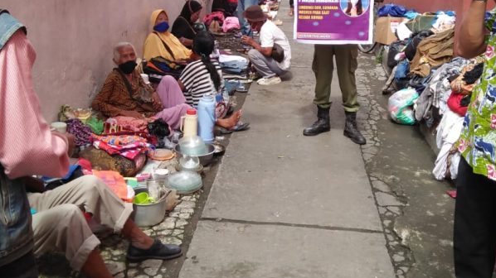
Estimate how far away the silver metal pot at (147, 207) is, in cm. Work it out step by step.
Opposite edges: (145, 190), (145, 227)
Actual span: about 25.1 cm
Span in the image = 227 - 190 = 37 px
Focal length: about 550 px
Distance = focal length * actual span / span in the image = 550 * 25.1 / 37 = 373.1 cm
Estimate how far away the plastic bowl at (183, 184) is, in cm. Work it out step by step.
Opposite edges: (167, 182), (202, 182)
Actual span: about 27.1 cm
Span in the image = 202 - 167 = 35 px
Distance = focal length * actual span / span in the image = 550 * 27.1 / 35 = 425.9 cm
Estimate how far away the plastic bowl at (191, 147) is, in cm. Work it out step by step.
Opposite edges: (177, 146), (208, 146)
Actual span: about 26.0 cm
Span in the image = 208 - 177 = 31 px
Distance = focal length * actual span / span in the image = 550 * 26.0 / 31 = 461.3 cm
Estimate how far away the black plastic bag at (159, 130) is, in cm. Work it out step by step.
Opposite edges: (159, 118), (159, 145)
Actual span: about 23.5 cm
Span in the image = 145 - 118 = 27 px
Distance = focal length * actual span / span in the image = 550 * 23.5 / 27 = 478.7 cm
